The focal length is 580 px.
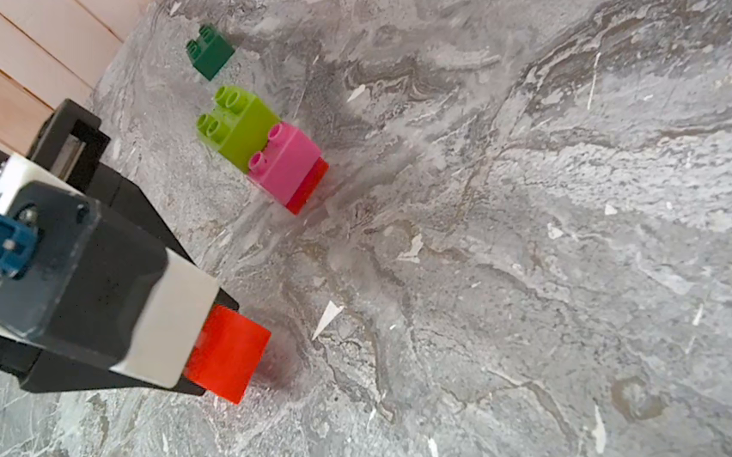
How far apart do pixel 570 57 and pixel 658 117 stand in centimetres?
5.4

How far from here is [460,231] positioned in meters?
0.24

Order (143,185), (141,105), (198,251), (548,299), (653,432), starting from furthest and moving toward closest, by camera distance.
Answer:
(141,105) → (143,185) → (198,251) → (548,299) → (653,432)

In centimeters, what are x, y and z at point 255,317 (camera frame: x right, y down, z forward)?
(-5.9, 4.4, 30.0)

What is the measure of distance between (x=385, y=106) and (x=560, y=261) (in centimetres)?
14.4

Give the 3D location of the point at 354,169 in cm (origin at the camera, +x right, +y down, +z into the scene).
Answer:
(-0.8, -2.9, 30.9)

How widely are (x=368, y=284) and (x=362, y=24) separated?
0.18 meters

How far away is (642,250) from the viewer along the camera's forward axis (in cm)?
19.4

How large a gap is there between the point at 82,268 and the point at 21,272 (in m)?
0.01

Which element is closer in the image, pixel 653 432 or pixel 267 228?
pixel 653 432

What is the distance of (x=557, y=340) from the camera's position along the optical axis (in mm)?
196

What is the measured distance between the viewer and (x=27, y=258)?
4.71 inches

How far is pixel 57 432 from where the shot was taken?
368 mm

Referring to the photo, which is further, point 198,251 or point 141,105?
point 141,105

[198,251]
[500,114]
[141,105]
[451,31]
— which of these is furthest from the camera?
[141,105]

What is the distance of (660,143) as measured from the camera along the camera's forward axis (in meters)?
0.21

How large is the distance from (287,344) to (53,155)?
0.13 metres

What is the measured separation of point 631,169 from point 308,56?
0.821 ft

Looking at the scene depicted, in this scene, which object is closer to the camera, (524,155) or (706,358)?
(706,358)

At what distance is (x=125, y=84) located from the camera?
0.63 metres

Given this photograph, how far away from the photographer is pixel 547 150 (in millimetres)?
237

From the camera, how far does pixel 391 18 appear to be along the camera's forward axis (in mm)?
359

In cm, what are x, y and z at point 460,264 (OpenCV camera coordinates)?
(3.7, 1.4, 23.6)
